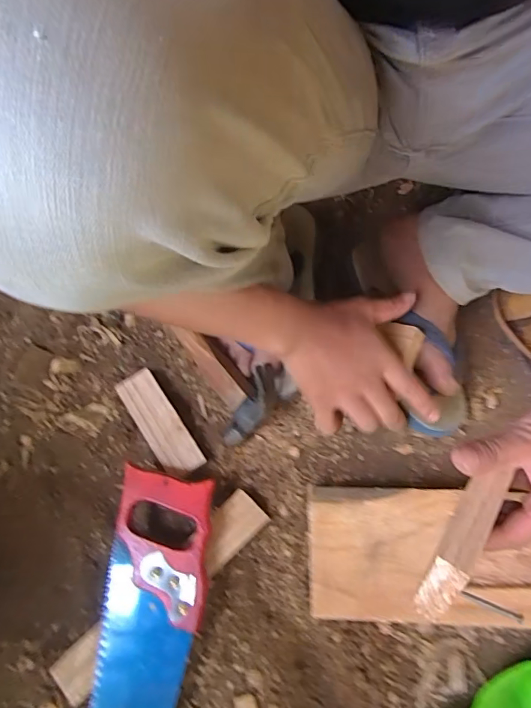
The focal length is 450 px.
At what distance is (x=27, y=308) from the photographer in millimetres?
535

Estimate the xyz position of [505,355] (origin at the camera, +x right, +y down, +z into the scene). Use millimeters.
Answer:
(287, 3, 536)

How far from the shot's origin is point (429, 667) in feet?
1.354

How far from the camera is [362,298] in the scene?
0.427 meters

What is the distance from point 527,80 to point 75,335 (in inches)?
19.01

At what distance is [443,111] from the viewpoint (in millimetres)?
351

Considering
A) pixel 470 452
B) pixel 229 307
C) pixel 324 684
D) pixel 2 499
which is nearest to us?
pixel 470 452

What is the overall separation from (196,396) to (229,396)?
5.8 cm

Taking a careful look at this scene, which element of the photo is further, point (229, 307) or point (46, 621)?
point (46, 621)

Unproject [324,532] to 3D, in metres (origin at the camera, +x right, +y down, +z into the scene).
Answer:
(0.056, 0.169, 0.416)

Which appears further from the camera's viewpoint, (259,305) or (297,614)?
(297,614)

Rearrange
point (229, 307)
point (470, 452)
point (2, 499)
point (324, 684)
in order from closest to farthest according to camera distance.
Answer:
point (470, 452) < point (229, 307) < point (324, 684) < point (2, 499)

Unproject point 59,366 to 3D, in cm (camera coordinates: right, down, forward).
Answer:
(-22.8, 1.6, 51.2)

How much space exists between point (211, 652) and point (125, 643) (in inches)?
3.25

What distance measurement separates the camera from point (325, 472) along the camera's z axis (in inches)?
19.21

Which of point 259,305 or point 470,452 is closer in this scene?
point 470,452

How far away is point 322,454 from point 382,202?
0.335 m

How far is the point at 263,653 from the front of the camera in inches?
16.48

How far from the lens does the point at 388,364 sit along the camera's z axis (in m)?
0.408

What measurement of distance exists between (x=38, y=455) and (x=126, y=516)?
0.135m

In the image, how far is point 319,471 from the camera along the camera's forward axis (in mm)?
488

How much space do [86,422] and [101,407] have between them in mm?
23

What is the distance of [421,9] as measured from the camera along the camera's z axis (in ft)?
1.009
